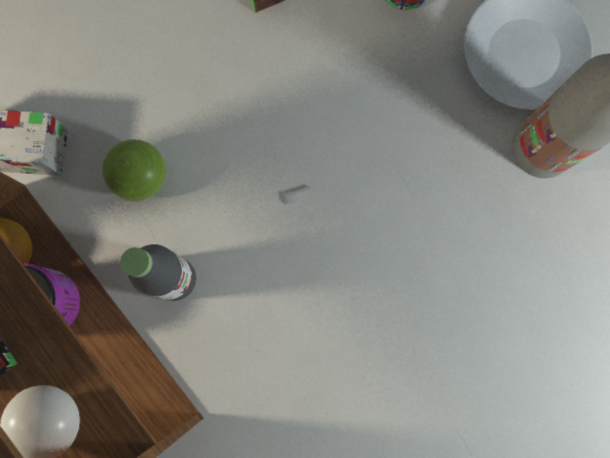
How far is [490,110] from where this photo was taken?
1021 mm

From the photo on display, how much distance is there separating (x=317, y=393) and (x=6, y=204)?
1.625 ft

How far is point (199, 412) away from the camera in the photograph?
959 mm

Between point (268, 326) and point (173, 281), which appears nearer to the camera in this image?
point (173, 281)

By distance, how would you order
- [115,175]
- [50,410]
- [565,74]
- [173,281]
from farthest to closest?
[565,74], [115,175], [173,281], [50,410]

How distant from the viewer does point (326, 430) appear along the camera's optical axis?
95.7 cm

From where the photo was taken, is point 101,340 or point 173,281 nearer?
point 173,281

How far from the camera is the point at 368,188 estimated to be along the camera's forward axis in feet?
3.296

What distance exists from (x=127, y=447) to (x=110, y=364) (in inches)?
11.63

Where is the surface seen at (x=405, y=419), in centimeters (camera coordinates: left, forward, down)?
(-13.3, 95.9, 25.1)

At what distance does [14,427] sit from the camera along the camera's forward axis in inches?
24.42

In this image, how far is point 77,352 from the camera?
27.31 inches

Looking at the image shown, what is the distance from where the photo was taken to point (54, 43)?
1036mm

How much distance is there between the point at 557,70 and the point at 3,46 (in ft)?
2.584

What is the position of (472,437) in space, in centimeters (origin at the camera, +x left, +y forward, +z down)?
(-22.0, 95.6, 27.4)

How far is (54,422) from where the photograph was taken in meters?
0.627

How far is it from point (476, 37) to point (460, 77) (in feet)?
0.192
